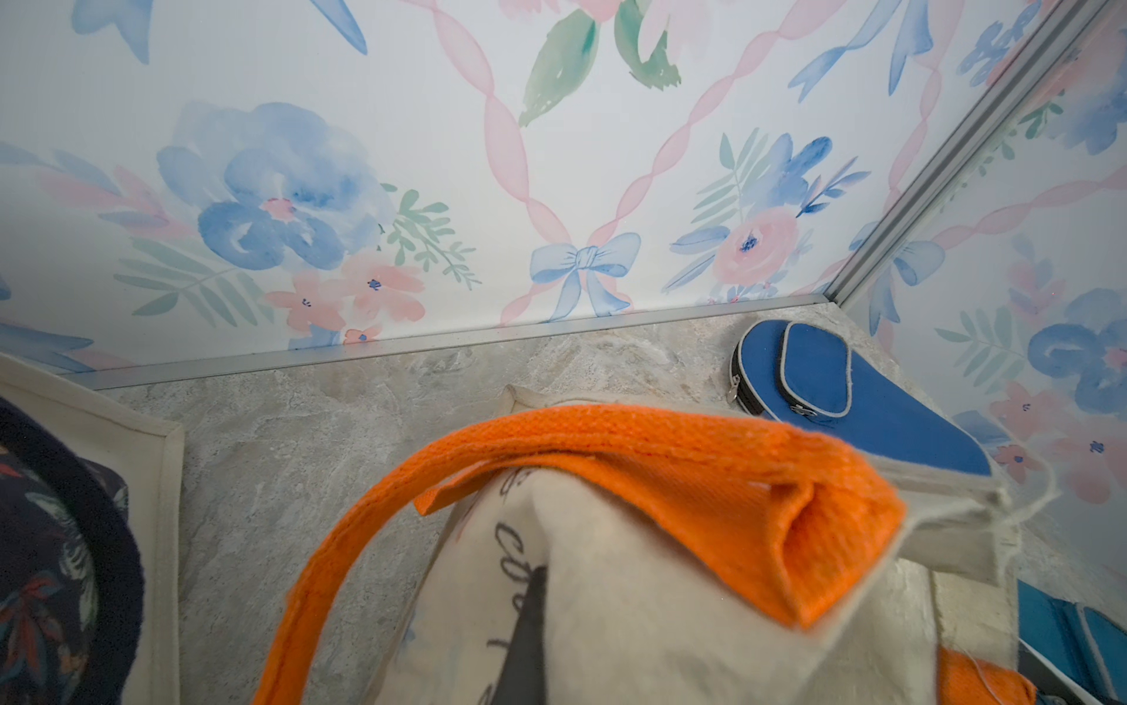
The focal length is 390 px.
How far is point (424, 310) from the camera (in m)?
0.444
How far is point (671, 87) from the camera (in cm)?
36.4
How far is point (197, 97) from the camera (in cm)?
26.6
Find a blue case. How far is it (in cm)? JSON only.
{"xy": [804, 380], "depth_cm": 46.5}
